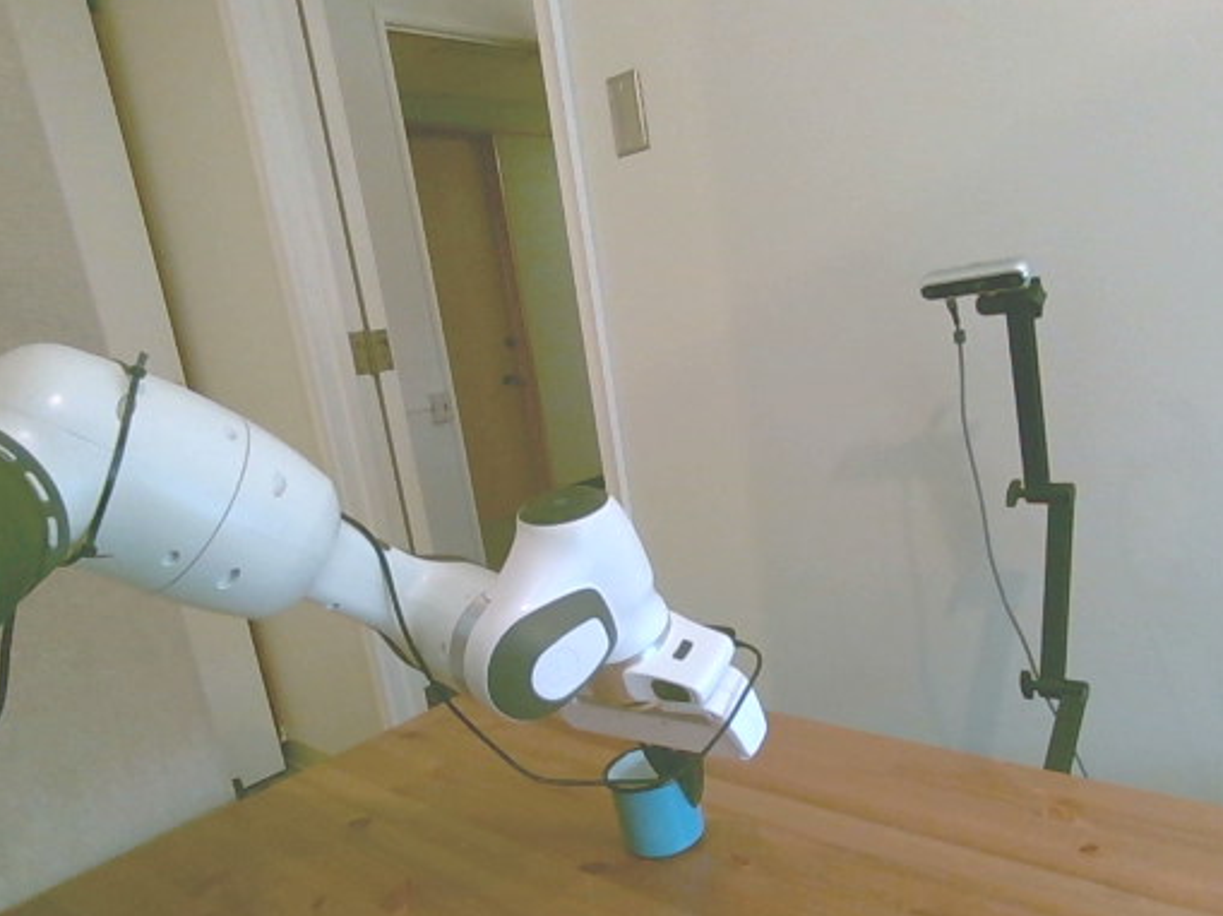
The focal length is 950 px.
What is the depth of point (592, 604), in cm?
68.6
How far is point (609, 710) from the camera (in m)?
0.84
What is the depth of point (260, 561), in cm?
51.1
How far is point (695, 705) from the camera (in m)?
0.76
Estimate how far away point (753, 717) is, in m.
0.78
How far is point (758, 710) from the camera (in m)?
0.78
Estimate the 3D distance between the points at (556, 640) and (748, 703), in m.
0.19
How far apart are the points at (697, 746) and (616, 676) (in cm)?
10.6
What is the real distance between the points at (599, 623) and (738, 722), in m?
0.15
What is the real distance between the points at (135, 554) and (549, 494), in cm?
31.1
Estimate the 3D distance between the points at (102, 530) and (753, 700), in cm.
48.4
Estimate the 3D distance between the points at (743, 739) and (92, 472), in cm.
49.5
